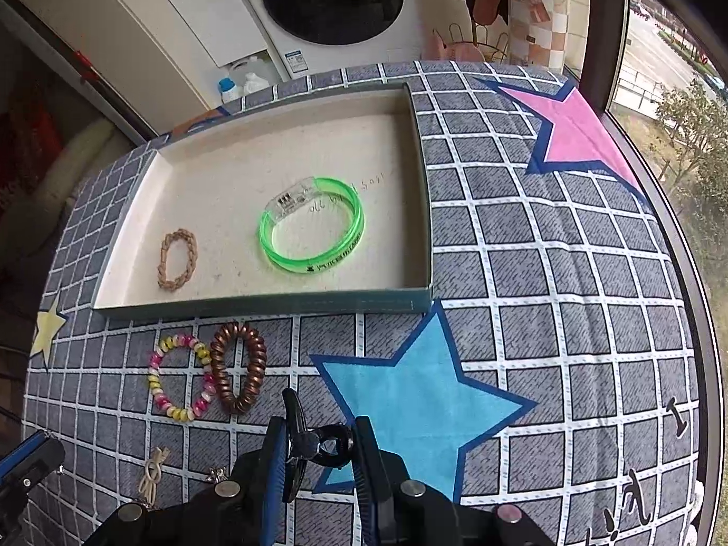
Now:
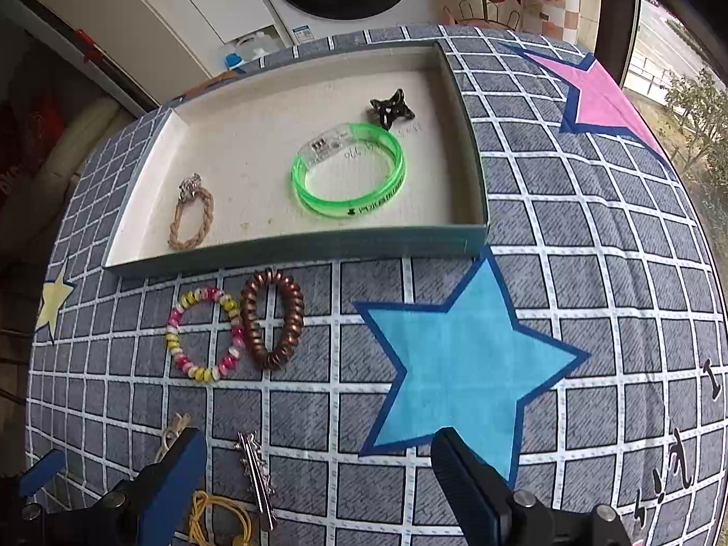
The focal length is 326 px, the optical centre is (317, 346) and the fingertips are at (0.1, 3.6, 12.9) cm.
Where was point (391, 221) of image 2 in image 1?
[345, 280]
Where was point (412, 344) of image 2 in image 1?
[361, 395]
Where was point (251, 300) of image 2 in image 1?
[219, 352]
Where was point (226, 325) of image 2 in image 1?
[200, 370]
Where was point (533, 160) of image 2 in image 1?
[493, 207]
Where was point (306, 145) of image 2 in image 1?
[273, 200]
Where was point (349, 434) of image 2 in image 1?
[304, 473]
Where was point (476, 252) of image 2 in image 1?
[424, 309]
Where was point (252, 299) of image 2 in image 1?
[220, 351]
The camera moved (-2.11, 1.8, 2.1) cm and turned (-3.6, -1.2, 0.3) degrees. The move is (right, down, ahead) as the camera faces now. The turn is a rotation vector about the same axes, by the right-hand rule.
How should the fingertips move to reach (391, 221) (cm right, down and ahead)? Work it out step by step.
Match in image 1: (345, 280)
Lens distortion: too large to triangulate
Depth ~ 18.5 cm
Right of the camera ~ 4.5 cm
Down from the camera ~ -7.6 cm
From the fingertips = (right, down, depth) - fingertips = (4.5, -7.6, 18.5) - (0.1, 3.6, 12.9) = (4.4, -11.2, 5.6) cm
Would the fingertips close on that exact spot? no
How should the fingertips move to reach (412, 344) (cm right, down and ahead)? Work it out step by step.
Match in image 1: (361, 395)
Lens distortion: small
Without the rotation = (361, 395) rotated by (3.6, 1.2, -0.3) degrees = (368, 374)
Shift in x = 368 - 412 = -44 px
Pixels from centre = 368 - 317 = 51 px
Depth = (focal length * move right - pixels from centre * move ahead) / shift = (326 * (-2.11) - 51 * 2.1) / (-44) = (-687.86 - 107.1) / (-44) = -794.96 / (-44) = 18.1 cm
Right of the camera = (x - centre x) * depth / focal length = (412 - 317) * 18.1 / 326 = 5.3 cm
Down from the camera = (y - centre y) * depth / focal length = (344 - 346) * 18.1 / 326 = -0.1 cm
From the fingertips = (right, down, depth) - fingertips = (5.3, -0.1, 18.1) - (0.1, 3.6, 12.9) = (5.2, -3.7, 5.2) cm
Would the fingertips close on that exact spot? no
